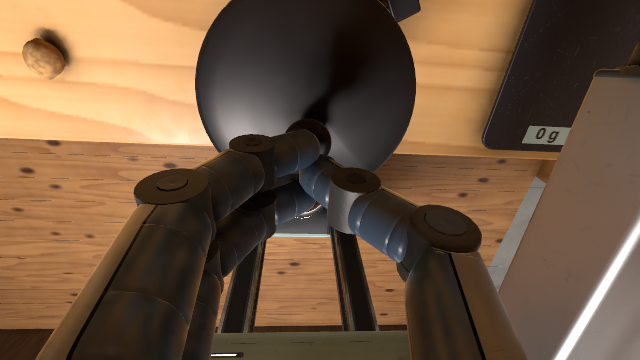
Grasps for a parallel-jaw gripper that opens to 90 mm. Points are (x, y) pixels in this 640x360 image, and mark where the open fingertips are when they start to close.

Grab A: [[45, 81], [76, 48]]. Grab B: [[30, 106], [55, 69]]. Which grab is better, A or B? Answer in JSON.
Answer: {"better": "A", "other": "finger_hits_object"}

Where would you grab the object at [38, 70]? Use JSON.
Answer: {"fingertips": [[33, 27], [68, 85]]}

